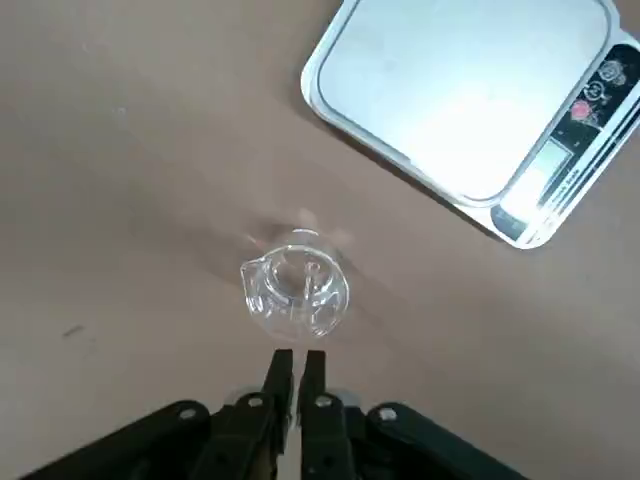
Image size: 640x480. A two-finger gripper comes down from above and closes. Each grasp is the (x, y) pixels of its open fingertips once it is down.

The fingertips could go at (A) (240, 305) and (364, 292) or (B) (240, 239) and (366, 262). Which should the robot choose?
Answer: A

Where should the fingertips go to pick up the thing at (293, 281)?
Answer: [[233, 278], [362, 296]]

